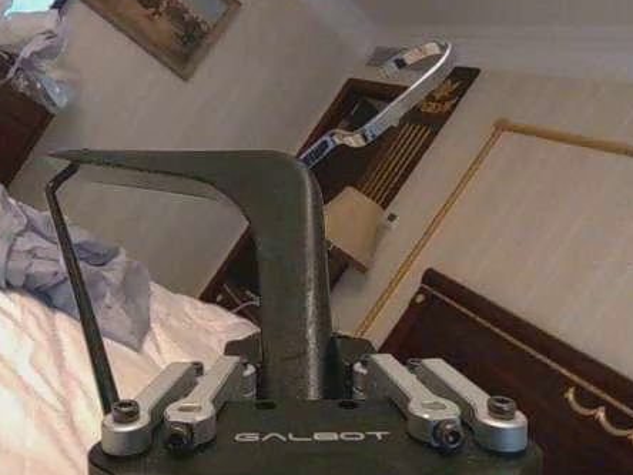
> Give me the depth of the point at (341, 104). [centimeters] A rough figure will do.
The point at (341, 104) sits about 403 centimeters away.
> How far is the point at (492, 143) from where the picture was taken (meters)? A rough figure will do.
2.81 meters from the camera.
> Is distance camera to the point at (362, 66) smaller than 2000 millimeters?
nope
